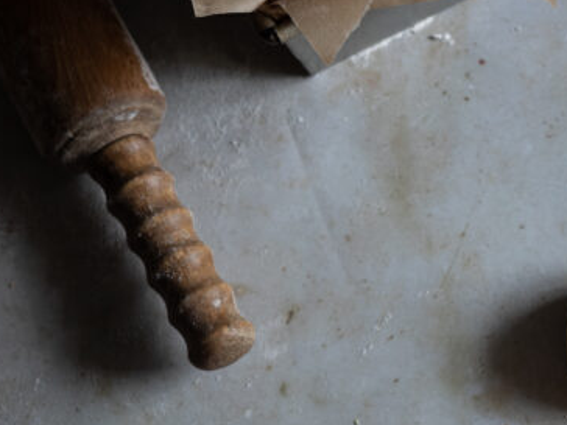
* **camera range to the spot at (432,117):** 25 inches
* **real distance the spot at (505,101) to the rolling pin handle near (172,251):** 6 inches
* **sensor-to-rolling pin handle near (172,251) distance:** 22 inches
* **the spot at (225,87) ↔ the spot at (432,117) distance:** 3 inches
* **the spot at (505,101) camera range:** 25 inches
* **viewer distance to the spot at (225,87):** 24 inches
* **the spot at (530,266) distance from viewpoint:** 24 inches
